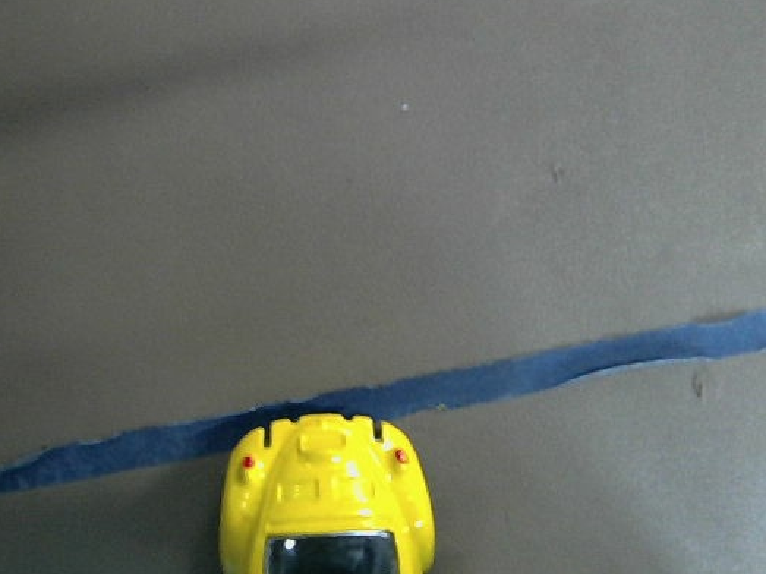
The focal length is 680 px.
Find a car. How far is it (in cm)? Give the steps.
Pixel: (325, 508)
Endpoints: (220, 530), (434, 530)
Apparent size = 434 - 220 = 214 px
True size ≈ 4.5 cm
Distance from the camera = focal length · true size / apparent size = 680 · 4.5 / 214 = 14.3 cm
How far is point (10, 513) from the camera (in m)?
0.166
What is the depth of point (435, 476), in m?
0.166
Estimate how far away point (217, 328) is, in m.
0.159
